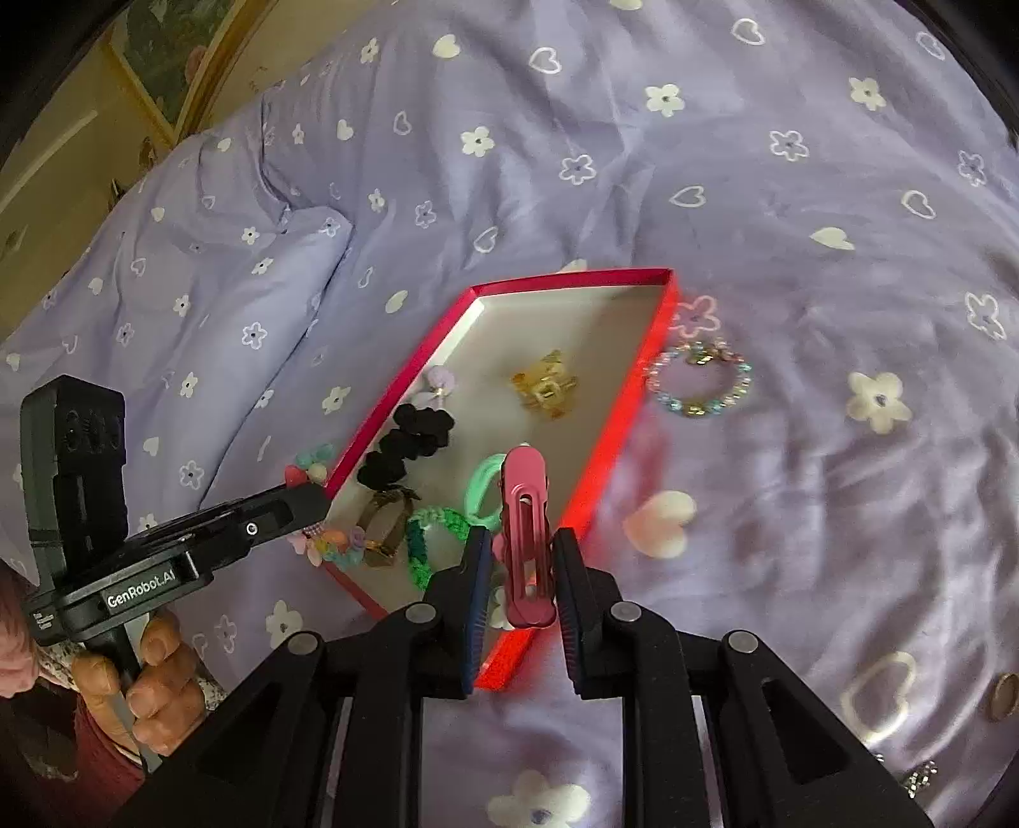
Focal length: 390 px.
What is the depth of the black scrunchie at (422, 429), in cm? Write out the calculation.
Actual size ≈ 7.2 cm
Edge pixels: (380, 491), (433, 409)
Size in pixels = sqrt((433 - 380)^2 + (491 - 409)^2) = 98 px
Distance from the camera = focal length * actual size / size in pixels = 390 * 7.2 / 98 = 28.7 cm
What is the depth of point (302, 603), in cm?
25.4
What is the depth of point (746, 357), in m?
0.21
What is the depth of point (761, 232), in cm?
23.8
